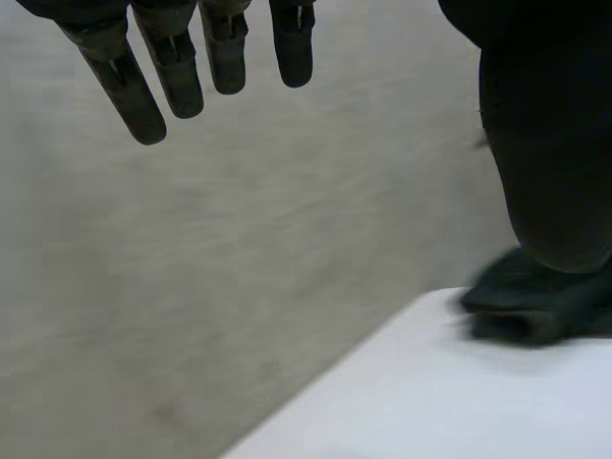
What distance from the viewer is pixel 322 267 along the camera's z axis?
31.36 inches

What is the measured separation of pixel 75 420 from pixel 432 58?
3.924 ft

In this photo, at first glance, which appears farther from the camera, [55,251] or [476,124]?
[476,124]

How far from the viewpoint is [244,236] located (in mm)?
711

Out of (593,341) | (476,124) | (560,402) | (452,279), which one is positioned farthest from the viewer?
(476,124)

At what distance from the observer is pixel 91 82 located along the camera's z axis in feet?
1.996

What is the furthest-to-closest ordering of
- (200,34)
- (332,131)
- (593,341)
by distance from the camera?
(332,131) → (200,34) → (593,341)

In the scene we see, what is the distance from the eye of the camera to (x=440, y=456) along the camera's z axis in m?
0.420

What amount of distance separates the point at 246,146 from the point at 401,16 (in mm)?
687

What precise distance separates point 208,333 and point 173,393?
0.329 feet

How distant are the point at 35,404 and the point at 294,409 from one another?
369 mm

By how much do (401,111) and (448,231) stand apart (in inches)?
13.27

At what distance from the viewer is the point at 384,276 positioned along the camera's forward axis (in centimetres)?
88.9

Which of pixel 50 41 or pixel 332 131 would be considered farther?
pixel 332 131

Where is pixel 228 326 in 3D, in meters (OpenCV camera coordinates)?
(-0.129, 0.161, 0.663)

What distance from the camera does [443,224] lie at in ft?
3.436

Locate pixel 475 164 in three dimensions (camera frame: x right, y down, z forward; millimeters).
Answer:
(502, -194, 1187)

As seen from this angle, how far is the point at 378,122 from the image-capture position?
0.972 meters

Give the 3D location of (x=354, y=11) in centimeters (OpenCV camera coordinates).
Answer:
(12.3, -55.0, 100.2)

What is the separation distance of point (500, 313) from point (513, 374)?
0.309ft

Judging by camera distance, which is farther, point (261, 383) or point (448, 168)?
point (448, 168)

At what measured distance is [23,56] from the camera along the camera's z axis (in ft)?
1.846

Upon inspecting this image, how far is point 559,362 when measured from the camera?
48.5 cm
